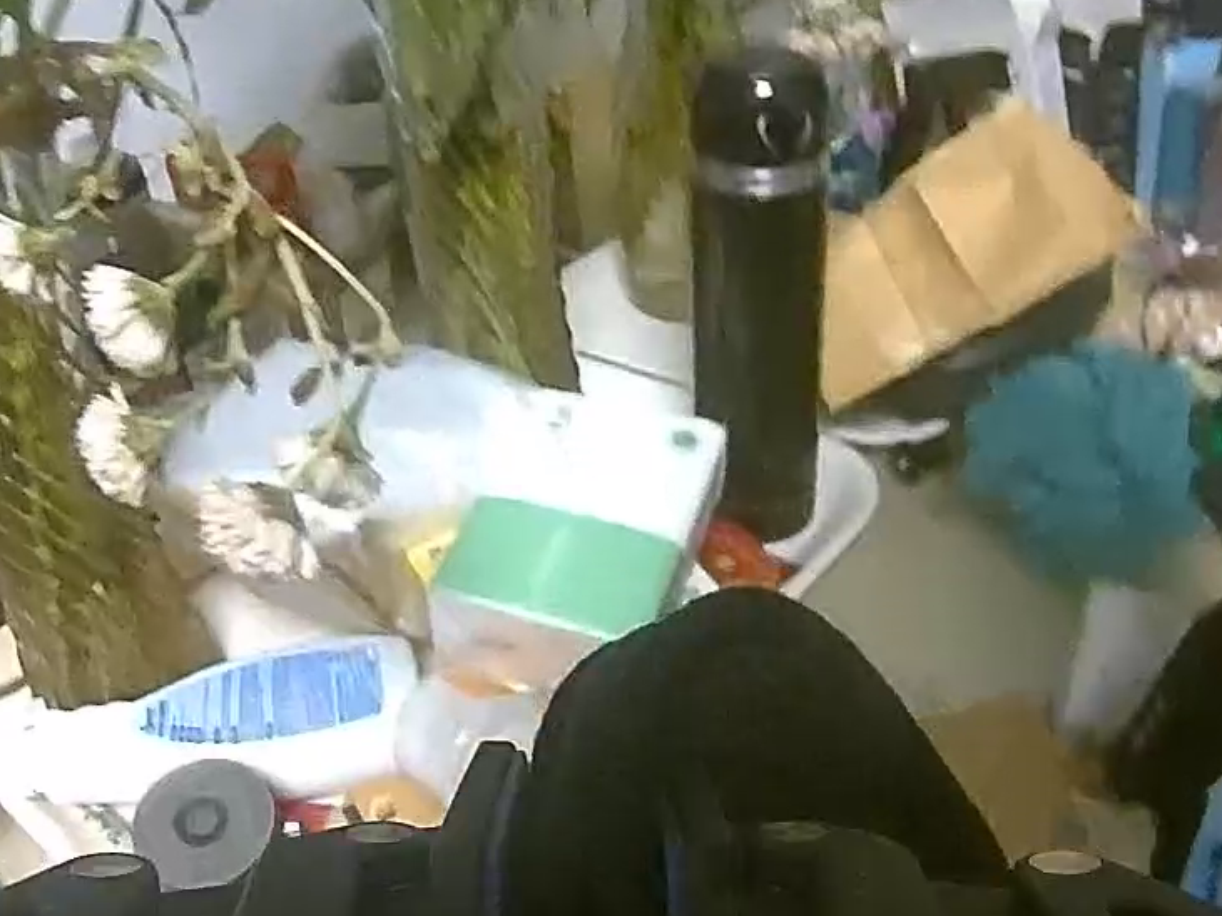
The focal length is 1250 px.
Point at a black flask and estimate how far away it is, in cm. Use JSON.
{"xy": [759, 278], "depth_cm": 53.0}
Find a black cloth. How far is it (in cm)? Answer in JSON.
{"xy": [719, 712], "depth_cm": 12.9}
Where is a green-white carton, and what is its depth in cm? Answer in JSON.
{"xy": [584, 513], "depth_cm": 49.4}
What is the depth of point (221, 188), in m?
0.268
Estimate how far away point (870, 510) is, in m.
0.597
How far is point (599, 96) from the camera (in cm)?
91.8
